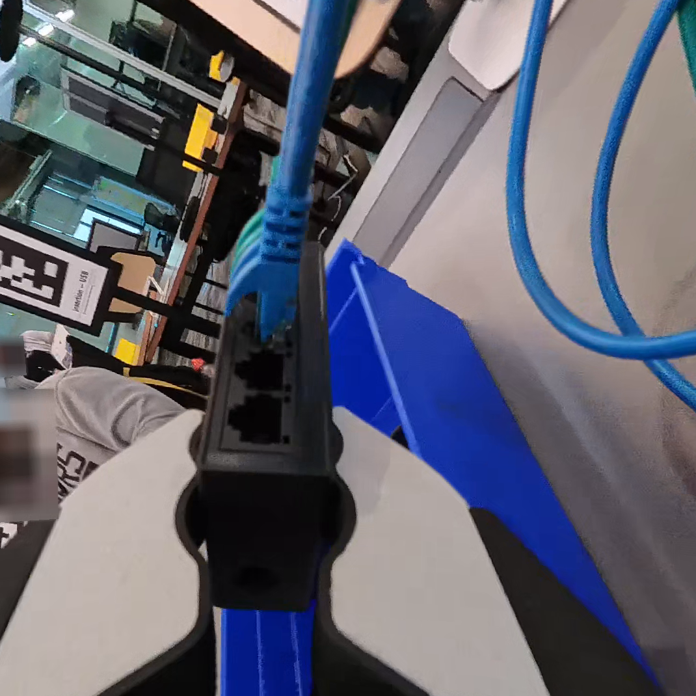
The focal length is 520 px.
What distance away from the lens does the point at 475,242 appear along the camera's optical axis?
0.424m

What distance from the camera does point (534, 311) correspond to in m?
0.342

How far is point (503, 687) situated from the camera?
61 mm

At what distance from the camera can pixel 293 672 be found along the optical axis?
0.312 metres

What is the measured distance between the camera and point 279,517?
92mm

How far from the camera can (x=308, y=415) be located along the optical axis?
0.322 ft

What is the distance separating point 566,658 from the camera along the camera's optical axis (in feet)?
0.217

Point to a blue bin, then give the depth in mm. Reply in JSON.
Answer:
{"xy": [443, 406], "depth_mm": 263}

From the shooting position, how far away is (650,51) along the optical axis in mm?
232

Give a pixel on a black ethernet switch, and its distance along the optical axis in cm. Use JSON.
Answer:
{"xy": [271, 440], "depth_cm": 9.7}

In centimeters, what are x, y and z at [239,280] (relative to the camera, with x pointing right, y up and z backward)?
(-2.3, 1.3, -10.9)

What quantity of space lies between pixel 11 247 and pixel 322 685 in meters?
1.062

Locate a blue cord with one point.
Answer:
(311,101)

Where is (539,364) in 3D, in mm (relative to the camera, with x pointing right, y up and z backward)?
(104, -14, -322)
